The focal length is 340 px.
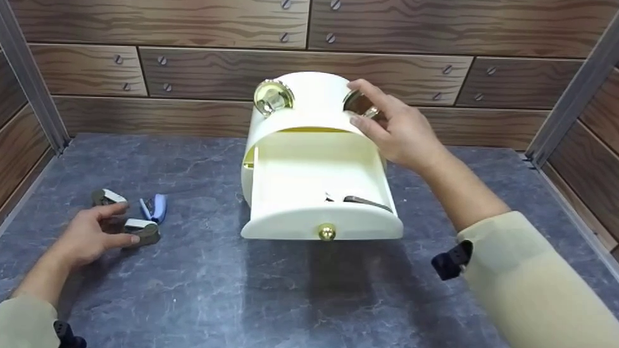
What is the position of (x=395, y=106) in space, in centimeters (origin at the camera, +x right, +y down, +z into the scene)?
(11.6, -9.3, 48.2)

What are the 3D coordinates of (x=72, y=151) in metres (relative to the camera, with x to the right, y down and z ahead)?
(-0.557, -0.052, 0.750)

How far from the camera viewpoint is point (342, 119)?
0.511m

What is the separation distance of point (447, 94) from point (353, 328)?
1.802 feet

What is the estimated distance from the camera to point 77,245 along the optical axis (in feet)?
1.567

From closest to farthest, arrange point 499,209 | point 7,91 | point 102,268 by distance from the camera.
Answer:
point 499,209 < point 102,268 < point 7,91

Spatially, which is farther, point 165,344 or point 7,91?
point 7,91

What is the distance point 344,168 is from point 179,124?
0.476 m

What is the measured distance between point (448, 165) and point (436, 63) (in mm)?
398

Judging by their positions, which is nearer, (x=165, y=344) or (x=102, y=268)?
(x=165, y=344)

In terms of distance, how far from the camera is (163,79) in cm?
72.6

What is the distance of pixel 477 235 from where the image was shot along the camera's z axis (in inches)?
15.79

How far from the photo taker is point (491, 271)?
0.387 m

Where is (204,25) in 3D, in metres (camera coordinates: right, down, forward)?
(-0.207, -0.297, 0.651)

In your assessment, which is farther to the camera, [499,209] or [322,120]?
[322,120]

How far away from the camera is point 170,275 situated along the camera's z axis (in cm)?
57.0

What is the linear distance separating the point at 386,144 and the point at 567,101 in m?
0.594

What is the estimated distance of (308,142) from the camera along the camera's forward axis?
57.2cm

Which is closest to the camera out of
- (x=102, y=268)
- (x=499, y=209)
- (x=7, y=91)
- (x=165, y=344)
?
(x=499, y=209)

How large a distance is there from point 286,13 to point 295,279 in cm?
49.3

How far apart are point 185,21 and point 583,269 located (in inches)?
34.05

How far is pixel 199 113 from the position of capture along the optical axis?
0.799m

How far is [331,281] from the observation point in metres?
0.595
